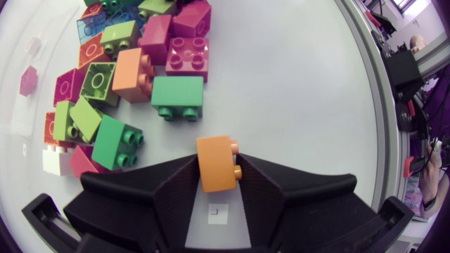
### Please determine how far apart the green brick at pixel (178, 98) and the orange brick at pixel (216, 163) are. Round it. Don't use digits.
Four centimetres

